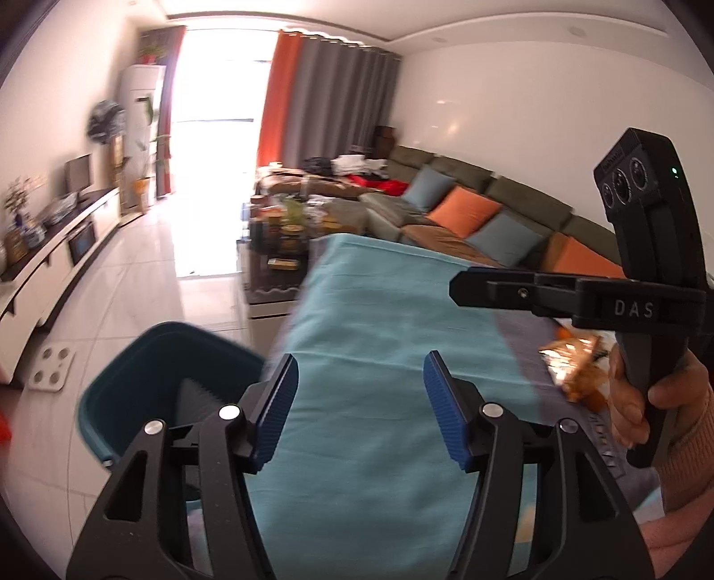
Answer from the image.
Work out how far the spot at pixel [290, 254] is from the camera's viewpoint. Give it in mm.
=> About 982 mm.
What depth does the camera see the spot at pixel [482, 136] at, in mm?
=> About 1937 mm.
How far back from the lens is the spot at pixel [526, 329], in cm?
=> About 31.0 cm.
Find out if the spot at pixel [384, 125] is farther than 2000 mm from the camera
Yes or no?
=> Yes.
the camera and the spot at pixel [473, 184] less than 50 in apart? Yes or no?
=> No.
